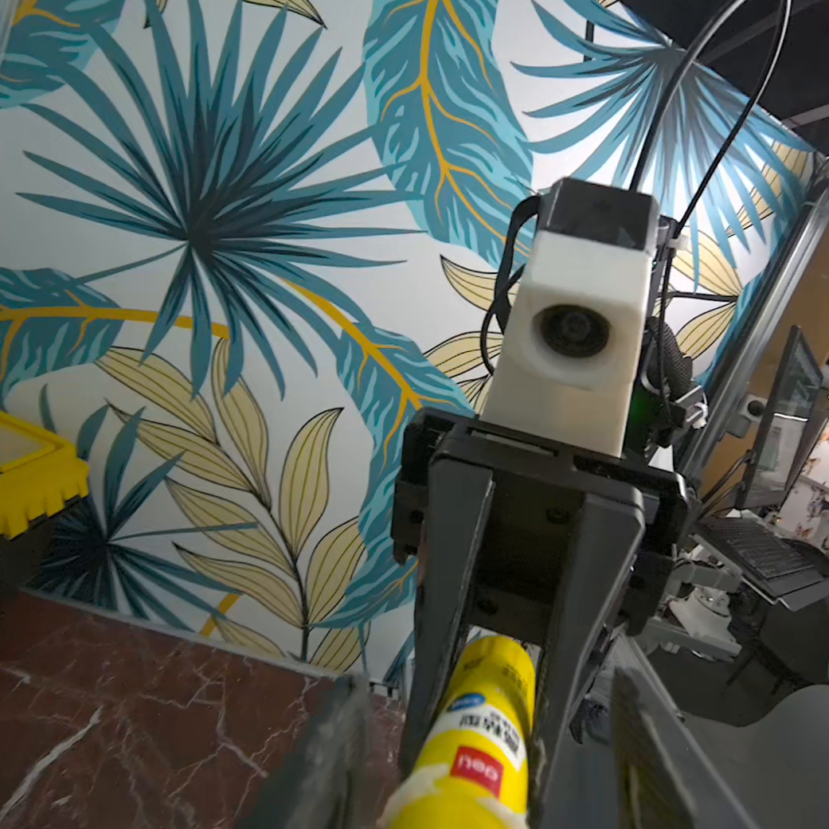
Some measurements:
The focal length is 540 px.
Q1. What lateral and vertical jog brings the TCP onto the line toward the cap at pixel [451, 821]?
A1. 0.6 centimeters to the left, then 1.7 centimeters down.

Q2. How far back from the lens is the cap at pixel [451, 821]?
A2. 9.3 centimeters.

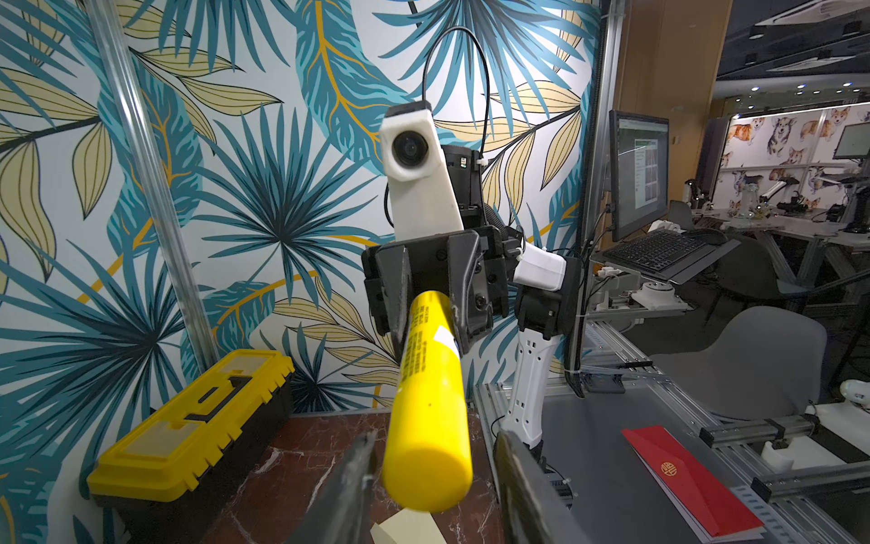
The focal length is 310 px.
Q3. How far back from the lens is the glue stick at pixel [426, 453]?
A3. 7.9 centimeters.

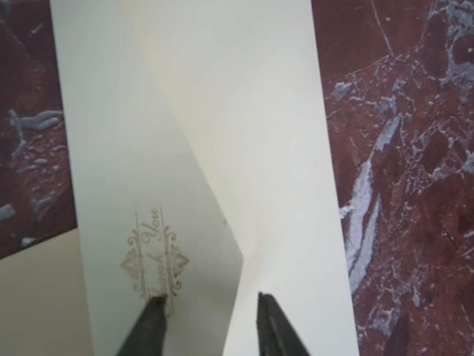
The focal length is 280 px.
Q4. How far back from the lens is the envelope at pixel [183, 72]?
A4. 11.7 centimeters.

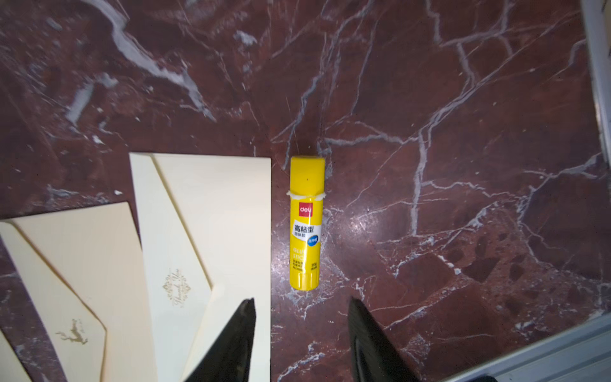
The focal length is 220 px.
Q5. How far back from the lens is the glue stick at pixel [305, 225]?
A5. 16.0 centimeters.

